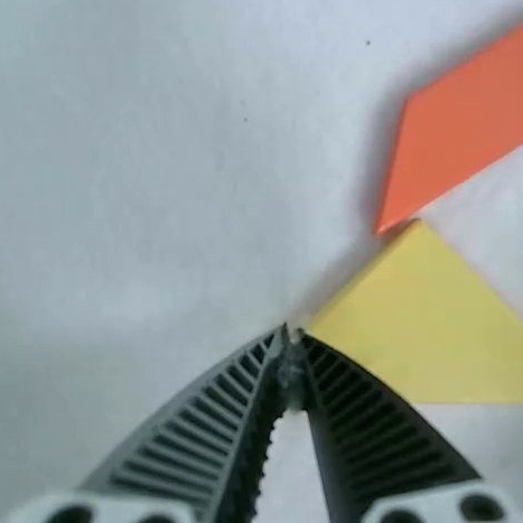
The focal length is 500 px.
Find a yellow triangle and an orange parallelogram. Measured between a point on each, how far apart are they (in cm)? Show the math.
Yellow triangle: pixel (439, 334), depth ≈ 12.9 cm
Orange parallelogram: pixel (478, 110), depth ≈ 12.4 cm
Difference in the image plane ≈ 5.6 cm
Depth difference = 12.9 - 12.4 = 0.5 cm
Total distance = sqrt(difference in the image plane^2 + depth difference^2) = sqrt(5.6^2 + 0.5^2) = 5.6 cm
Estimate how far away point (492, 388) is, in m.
0.131
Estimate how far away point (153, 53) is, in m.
0.131
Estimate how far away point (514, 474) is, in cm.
14.3
